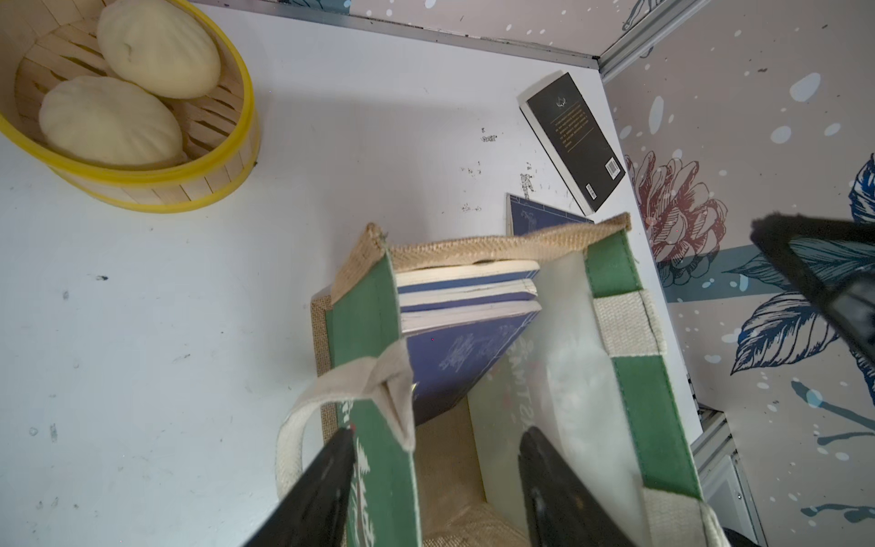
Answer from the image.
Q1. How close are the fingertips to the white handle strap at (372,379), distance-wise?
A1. Approximately 3.5 centimeters.

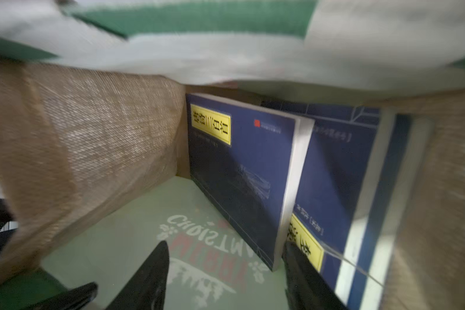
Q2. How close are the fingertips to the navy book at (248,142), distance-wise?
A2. Approximately 10.7 centimeters.

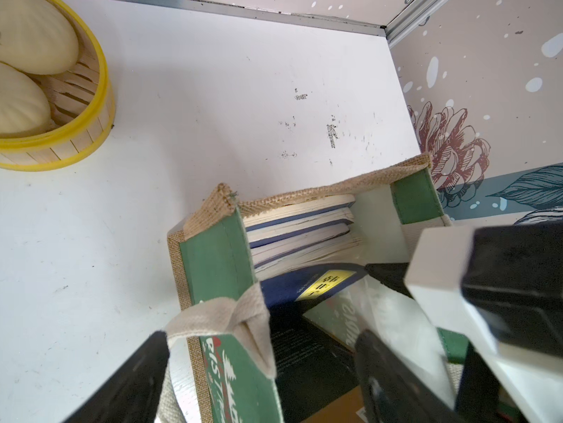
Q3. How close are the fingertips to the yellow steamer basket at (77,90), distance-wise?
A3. Approximately 31.2 centimeters.

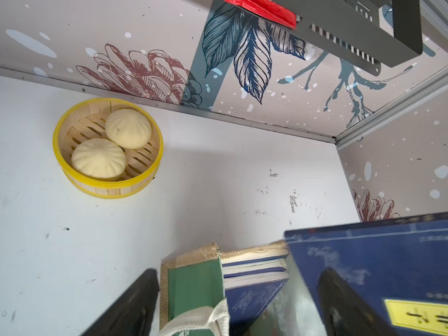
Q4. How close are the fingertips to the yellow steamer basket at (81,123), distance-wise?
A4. Approximately 41.1 centimeters.

